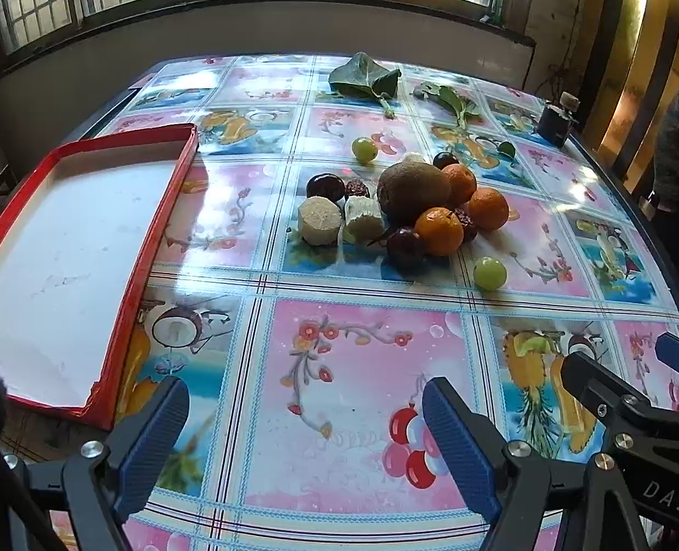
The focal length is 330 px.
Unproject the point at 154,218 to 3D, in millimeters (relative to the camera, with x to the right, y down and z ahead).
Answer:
(-124, -41, 200)

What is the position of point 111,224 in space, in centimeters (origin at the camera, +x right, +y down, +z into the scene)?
(-19.1, -4.6, 23.3)

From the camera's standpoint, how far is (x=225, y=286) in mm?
209

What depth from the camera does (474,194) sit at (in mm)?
262

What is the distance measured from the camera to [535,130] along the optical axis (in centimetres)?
46.4

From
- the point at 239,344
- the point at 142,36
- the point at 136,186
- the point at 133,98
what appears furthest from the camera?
the point at 142,36

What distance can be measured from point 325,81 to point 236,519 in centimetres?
53.8

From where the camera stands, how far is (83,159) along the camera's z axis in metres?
0.28

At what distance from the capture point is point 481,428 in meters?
0.08

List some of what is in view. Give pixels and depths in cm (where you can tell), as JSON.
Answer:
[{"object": "red tray", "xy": [130, 270]}, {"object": "kiwi", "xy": [413, 188], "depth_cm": 23.8}]

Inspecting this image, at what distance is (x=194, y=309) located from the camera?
0.640ft

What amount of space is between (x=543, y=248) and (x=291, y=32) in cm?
122.5

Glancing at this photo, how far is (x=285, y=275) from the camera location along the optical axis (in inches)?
8.67

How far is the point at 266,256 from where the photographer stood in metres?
0.23

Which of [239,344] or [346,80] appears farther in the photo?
[346,80]

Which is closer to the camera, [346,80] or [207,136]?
[207,136]

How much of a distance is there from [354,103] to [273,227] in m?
0.27

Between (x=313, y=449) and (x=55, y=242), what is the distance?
0.896 feet
